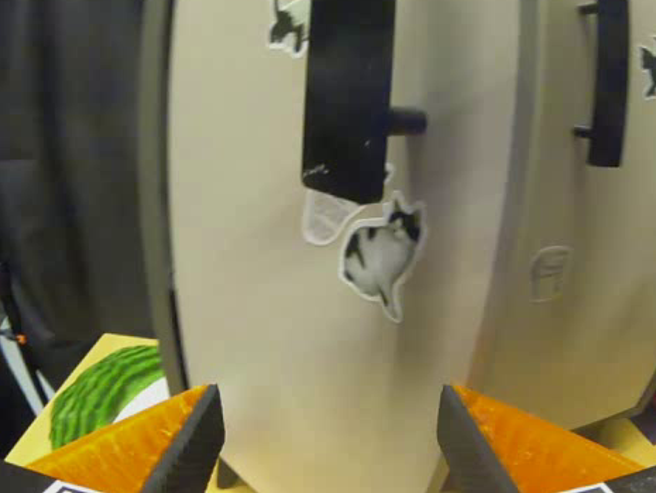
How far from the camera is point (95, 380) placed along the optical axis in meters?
0.469

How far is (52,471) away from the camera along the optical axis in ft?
0.263

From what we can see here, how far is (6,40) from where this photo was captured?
0.509 m

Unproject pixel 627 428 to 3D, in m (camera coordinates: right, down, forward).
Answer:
(0.420, 0.310, 0.493)

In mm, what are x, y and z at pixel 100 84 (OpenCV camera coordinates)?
(-366, -284, 610)

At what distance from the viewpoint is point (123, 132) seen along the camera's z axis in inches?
25.64

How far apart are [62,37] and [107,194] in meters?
0.307

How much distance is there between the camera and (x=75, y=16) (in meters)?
0.549

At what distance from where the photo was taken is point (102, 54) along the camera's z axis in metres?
0.592

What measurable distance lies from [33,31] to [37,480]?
75.4cm

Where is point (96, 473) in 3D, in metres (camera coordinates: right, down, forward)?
(-0.054, 0.062, 0.084)

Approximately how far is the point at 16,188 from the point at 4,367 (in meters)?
0.427

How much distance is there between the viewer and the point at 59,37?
21.80 inches

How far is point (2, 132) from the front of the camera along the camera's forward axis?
1.850 ft

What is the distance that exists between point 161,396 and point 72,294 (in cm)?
36.4

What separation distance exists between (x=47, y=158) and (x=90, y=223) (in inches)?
5.74

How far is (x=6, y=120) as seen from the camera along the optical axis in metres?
0.561
